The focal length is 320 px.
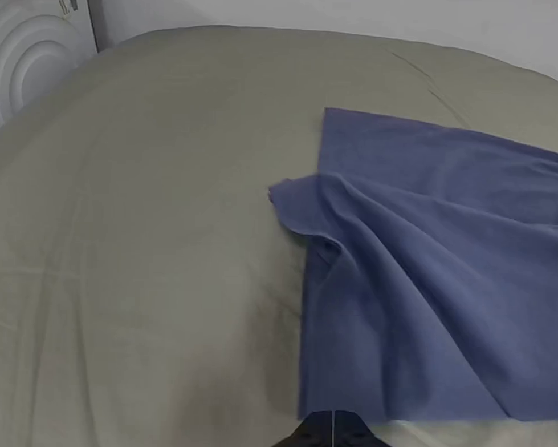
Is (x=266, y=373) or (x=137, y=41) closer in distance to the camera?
(x=266, y=373)

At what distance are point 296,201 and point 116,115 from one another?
0.324m

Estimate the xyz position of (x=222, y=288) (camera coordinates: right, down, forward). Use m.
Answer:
(-0.035, 0.039, 0.195)

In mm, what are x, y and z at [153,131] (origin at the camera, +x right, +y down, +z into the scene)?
(-146, -109, 356)

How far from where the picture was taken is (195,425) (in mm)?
136

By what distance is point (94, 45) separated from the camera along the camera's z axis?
897 millimetres

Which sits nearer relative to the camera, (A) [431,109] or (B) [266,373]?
(B) [266,373]

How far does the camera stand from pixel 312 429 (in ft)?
0.286

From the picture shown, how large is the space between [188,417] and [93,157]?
305 millimetres

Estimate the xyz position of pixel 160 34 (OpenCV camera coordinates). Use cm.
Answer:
(-36.0, -55.6, 82.6)

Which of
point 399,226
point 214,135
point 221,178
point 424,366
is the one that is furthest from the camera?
point 214,135

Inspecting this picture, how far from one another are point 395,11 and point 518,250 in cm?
89.6

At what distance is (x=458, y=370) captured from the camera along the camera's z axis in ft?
0.410

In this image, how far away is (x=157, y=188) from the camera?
0.899ft

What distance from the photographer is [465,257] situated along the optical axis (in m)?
0.184

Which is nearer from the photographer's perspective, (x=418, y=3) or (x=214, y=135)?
(x=214, y=135)

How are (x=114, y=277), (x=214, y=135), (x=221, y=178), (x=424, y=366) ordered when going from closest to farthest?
(x=424, y=366) < (x=114, y=277) < (x=221, y=178) < (x=214, y=135)

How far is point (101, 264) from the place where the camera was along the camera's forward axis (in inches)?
8.60

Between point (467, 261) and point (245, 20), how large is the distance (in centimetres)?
100.6

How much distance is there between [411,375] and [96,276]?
0.213 metres

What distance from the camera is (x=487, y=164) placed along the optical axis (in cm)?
27.8

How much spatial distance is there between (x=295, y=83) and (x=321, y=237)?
30.5 centimetres

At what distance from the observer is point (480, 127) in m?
0.347
